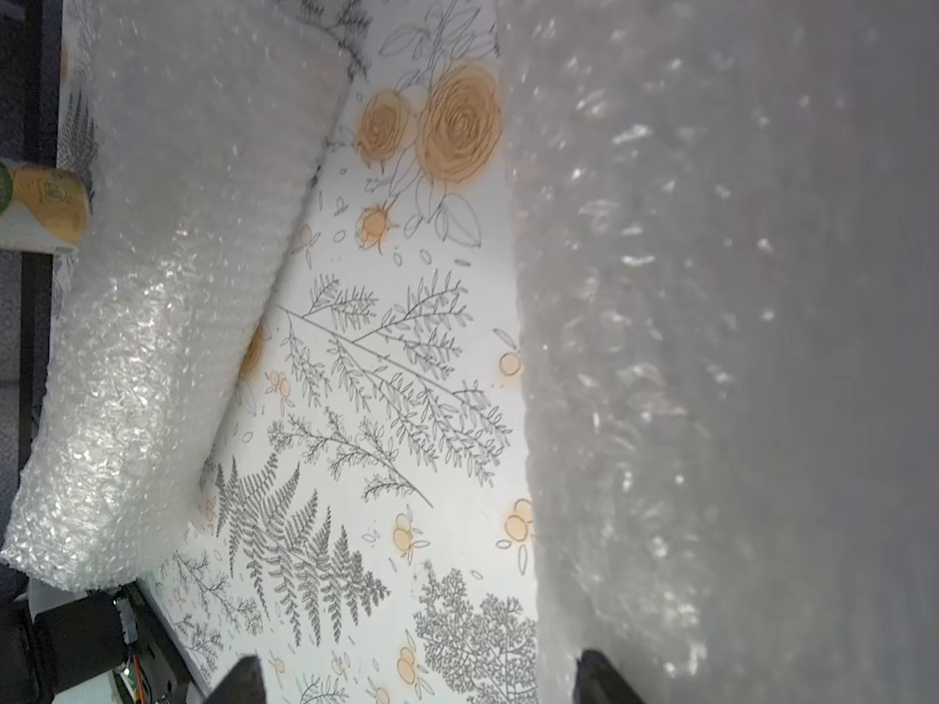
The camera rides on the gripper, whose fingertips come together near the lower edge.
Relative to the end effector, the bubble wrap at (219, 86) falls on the left.
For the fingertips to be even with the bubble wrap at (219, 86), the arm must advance 0.15 metres.
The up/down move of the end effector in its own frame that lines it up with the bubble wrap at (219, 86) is 0.10 metres up.
